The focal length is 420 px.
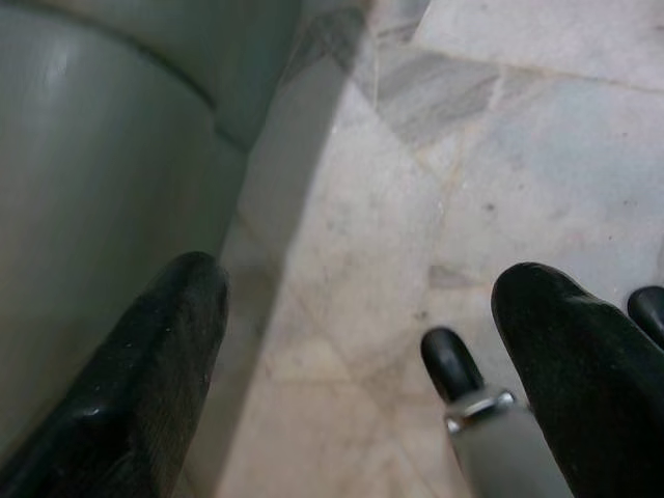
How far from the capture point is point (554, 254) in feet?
2.140

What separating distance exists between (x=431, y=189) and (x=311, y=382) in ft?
1.264

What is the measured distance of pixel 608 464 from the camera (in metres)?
0.066

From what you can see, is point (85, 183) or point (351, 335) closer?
point (85, 183)

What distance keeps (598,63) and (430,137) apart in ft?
0.930

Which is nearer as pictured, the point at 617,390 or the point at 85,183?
the point at 617,390

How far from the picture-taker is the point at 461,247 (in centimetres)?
68.0

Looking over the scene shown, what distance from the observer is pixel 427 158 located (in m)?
0.703

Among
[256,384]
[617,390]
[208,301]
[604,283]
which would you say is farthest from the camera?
[256,384]

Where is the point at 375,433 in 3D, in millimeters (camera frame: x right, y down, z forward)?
(65, 305, 703)

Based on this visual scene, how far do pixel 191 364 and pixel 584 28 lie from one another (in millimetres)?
825

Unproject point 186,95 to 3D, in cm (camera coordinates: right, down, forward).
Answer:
(-16.5, -17.0, 46.2)

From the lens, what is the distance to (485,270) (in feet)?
2.197

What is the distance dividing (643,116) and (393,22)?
0.429 meters

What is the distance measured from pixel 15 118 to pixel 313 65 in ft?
1.656

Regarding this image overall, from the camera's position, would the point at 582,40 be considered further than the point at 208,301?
Yes

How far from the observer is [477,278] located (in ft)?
2.202

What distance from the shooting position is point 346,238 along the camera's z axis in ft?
2.361

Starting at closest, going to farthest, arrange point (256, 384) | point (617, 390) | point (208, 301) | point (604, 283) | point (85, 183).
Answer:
point (617, 390) → point (208, 301) → point (85, 183) → point (604, 283) → point (256, 384)

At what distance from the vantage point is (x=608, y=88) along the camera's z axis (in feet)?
2.165

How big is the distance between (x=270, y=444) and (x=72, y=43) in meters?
0.652

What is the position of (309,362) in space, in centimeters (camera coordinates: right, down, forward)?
(-4.6, 19.5, 73.0)

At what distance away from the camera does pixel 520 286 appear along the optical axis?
0.093 m
